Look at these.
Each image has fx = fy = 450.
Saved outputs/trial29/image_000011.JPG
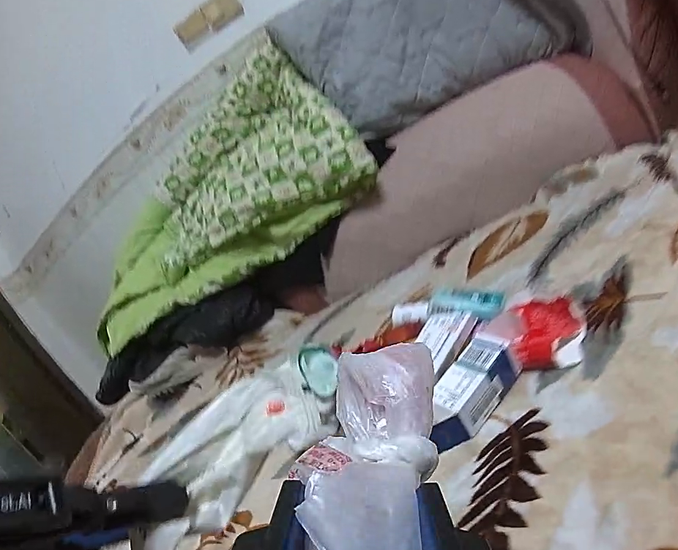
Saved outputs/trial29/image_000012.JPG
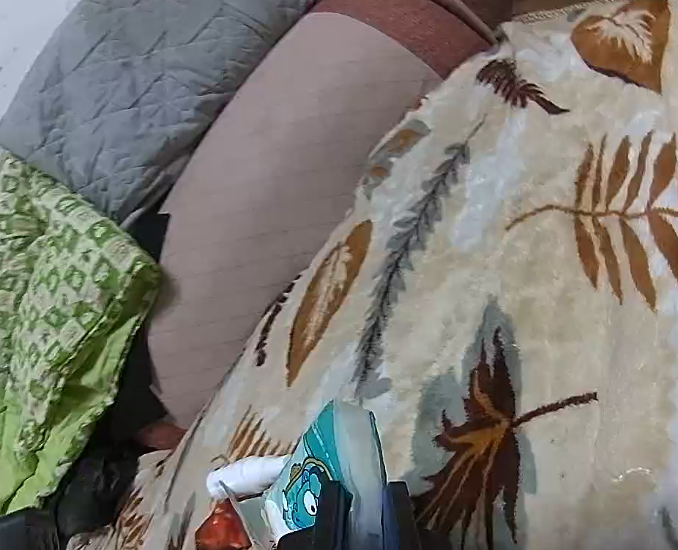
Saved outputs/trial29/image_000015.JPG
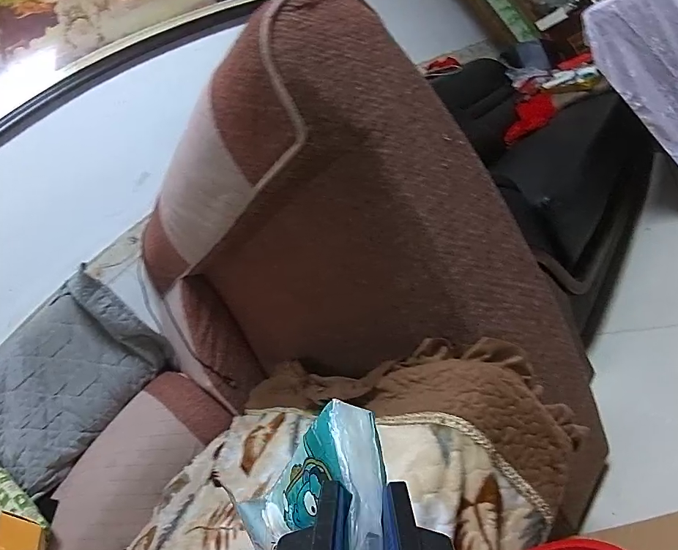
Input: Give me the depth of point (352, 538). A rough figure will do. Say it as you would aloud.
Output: Ten centimetres.
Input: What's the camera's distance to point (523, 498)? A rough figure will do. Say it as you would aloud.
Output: Forty-two centimetres.
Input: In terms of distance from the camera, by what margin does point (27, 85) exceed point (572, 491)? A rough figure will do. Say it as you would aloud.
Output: Sixty-three centimetres.
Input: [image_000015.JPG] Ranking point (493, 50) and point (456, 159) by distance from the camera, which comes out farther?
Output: Point (493, 50).
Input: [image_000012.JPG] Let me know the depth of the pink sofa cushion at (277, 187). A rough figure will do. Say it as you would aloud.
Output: Fifty-five centimetres.
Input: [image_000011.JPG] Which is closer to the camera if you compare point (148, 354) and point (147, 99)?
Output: Point (148, 354).
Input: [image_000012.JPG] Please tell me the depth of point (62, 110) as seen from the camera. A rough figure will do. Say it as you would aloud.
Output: Fifty-eight centimetres.
